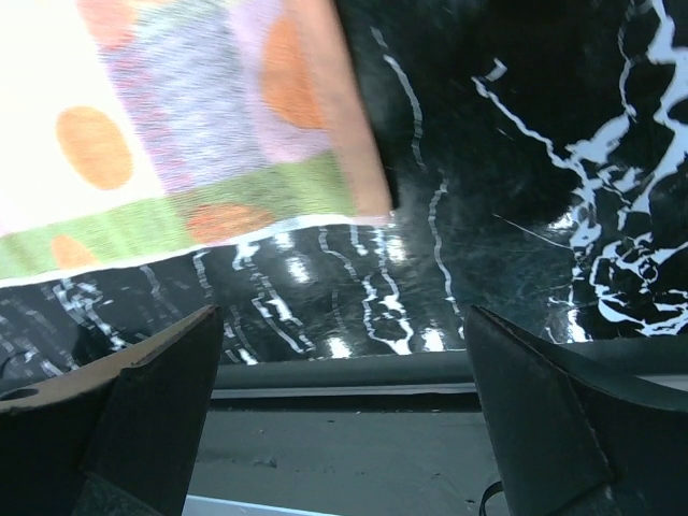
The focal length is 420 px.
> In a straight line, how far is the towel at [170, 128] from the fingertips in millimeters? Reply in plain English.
The gap between the jaw tips and the towel is about 117 mm.
